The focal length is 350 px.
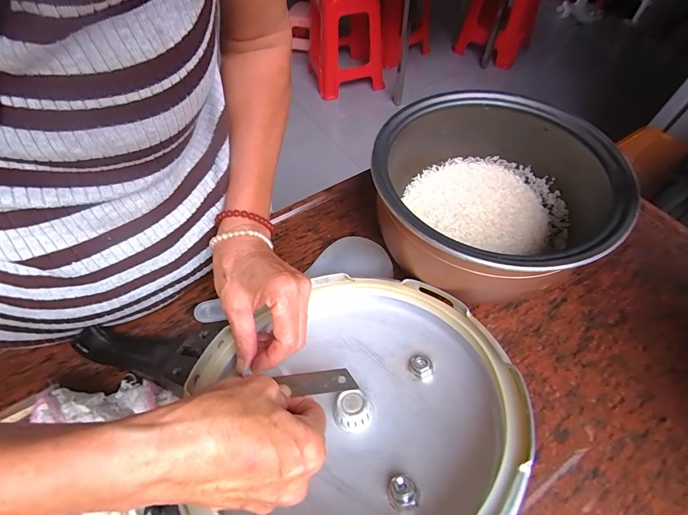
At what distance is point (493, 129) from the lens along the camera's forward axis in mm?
353

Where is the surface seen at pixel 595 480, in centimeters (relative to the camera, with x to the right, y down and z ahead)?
(18.2, 16.1, 25.0)

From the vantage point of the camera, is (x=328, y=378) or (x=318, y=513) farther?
(x=328, y=378)

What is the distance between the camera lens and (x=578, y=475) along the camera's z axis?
0.251 metres

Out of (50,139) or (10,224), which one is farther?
(10,224)

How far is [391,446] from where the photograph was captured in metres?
0.234

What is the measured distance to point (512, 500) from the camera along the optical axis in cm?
17.2

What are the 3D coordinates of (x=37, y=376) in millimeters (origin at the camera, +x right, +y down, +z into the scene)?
(-267, 104, 300)

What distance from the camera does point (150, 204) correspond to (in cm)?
25.2

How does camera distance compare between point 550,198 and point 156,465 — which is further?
point 550,198

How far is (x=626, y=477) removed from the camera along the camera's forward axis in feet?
0.821

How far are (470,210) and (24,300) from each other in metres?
0.387

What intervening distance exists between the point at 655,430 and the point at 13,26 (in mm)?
457

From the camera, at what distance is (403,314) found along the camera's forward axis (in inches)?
12.28

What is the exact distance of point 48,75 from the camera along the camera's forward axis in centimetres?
16.3

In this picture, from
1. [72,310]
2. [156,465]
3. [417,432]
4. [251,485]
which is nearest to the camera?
[156,465]

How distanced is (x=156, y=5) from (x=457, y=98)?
25.8cm

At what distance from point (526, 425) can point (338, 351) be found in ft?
0.497

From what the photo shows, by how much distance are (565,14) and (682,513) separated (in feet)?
7.001

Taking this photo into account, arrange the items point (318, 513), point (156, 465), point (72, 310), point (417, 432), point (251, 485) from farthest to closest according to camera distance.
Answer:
1. point (72, 310)
2. point (417, 432)
3. point (318, 513)
4. point (251, 485)
5. point (156, 465)

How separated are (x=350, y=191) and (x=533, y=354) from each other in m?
0.251

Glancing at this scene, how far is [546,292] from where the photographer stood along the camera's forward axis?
13.09 inches

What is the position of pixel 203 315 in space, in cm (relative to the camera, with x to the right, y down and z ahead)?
(-12.9, 5.4, 31.7)
